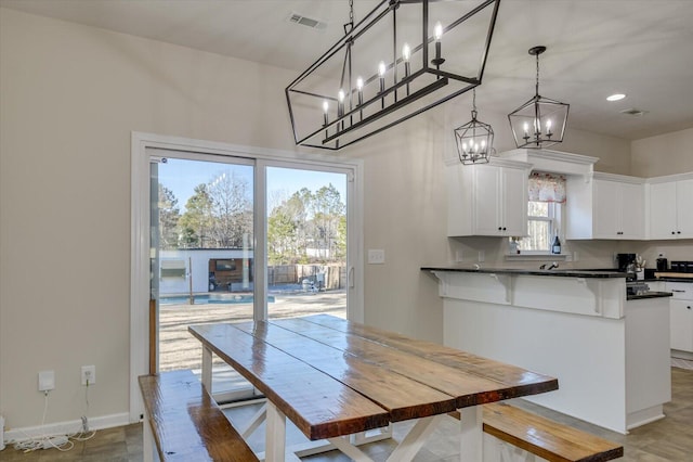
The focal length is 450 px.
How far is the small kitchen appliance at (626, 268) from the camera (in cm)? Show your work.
Edge pixels: (628, 253), (628, 280)
Real span ≈ 38.4 cm
Span in pixels = 280 − 253 = 27 px
Distance from the camera = focal length × real span / span in pixels = 450 × 38.4 / 27 = 640.0 cm
